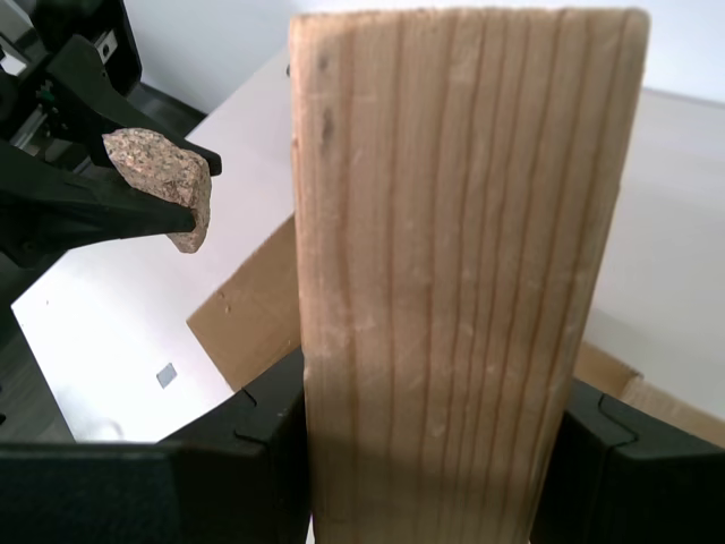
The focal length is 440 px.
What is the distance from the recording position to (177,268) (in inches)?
25.80

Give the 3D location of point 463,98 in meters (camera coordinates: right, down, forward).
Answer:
(0.011, -0.020, 0.050)

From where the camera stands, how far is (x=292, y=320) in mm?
383

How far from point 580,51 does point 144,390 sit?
2.046 ft

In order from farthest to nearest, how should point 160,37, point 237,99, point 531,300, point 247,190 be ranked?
point 160,37 > point 237,99 > point 247,190 > point 531,300

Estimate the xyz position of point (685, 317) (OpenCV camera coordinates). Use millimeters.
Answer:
(277, 38, 387)

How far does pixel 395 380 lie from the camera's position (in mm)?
65

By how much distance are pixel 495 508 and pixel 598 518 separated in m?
0.017

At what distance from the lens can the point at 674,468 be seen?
0.048 m

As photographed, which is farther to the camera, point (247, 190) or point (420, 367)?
point (247, 190)

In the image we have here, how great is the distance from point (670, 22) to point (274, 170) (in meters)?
0.521

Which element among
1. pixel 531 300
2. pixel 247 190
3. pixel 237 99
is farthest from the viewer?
pixel 237 99

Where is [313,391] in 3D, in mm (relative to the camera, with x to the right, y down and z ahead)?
(-9, 18, 67)

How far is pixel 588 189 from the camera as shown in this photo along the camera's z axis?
0.054 m

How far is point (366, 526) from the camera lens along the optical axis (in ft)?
0.254

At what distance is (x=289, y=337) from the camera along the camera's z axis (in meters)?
0.387

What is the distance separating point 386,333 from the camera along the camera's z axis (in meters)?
0.062

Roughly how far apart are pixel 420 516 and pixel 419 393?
0.084ft

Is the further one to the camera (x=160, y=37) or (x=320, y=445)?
(x=160, y=37)

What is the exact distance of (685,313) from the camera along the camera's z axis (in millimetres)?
389

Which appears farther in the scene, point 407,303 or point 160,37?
point 160,37

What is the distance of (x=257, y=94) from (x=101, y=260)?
0.399 m
